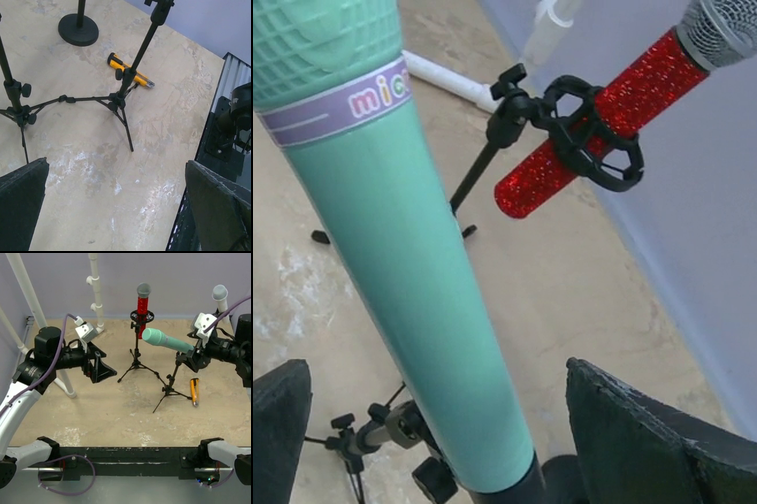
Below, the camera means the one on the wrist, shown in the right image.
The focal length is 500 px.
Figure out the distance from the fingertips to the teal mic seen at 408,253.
42 mm.
